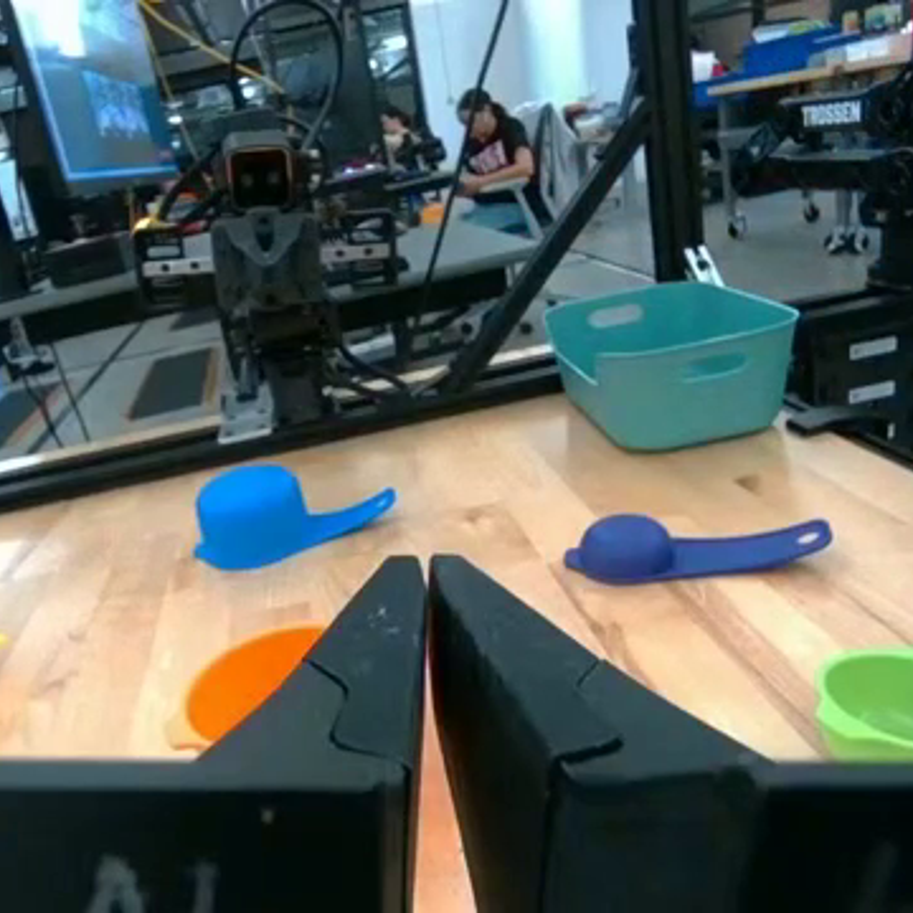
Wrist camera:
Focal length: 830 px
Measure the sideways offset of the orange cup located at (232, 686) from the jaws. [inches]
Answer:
2.4 in left, more or less.
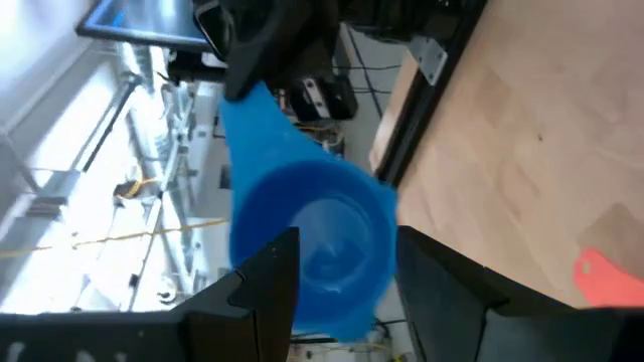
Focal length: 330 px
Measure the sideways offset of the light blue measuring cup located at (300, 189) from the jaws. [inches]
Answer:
0.9 in left, more or less.
